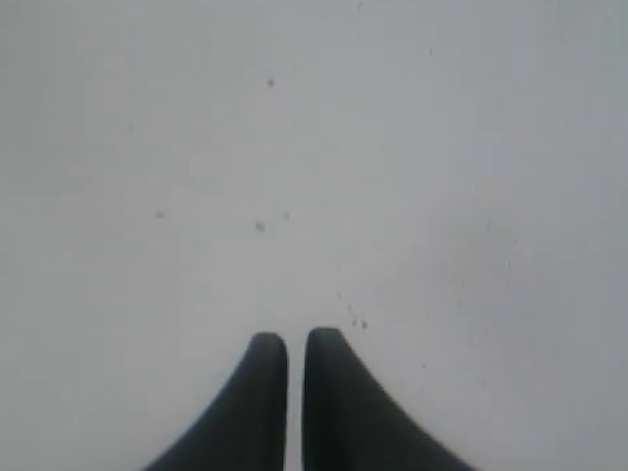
Give me the range from the camera to the bare wall @ 273,101.
[a] 167.4 cm [b] 117.8 cm [c] 82.9 cm [d] 58.4 cm

[d] 58.4 cm

How far off is the spot at pixel 267,98 from whoever took this picture?
[a] 112.6 cm [b] 30.2 cm [c] 58.3 cm [d] 15.6 cm

[c] 58.3 cm

Estimate depth: the spot at pixel 120,66.
[a] 27.3 cm [b] 57.4 cm

[b] 57.4 cm

Tell me the distance between the spot at pixel 514,12 and the bare wall @ 273,101.
[a] 22.2 cm [b] 184.7 cm [c] 44.9 cm [d] 91.1 cm

[a] 22.2 cm

Say how far the spot at pixel 120,66 is from the spot at pixel 12,238.
[a] 18.4 cm [b] 9.9 cm [c] 2.9 cm [d] 5.4 cm

[a] 18.4 cm

Where along the depth axis is the spot at pixel 32,205, counting from the camera?
[a] 27.9 cm [b] 125.6 cm [c] 13.1 cm [d] 59.2 cm

[d] 59.2 cm

I want to know how far the spot at pixel 507,426 is from the camera.
[a] 65.3 cm [b] 33.5 cm [c] 17.2 cm [d] 127.4 cm

[a] 65.3 cm

From the camera, how far is the spot at pixel 12,238?
[a] 59.6 cm [b] 244.6 cm [c] 495.4 cm [d] 120.7 cm

[a] 59.6 cm

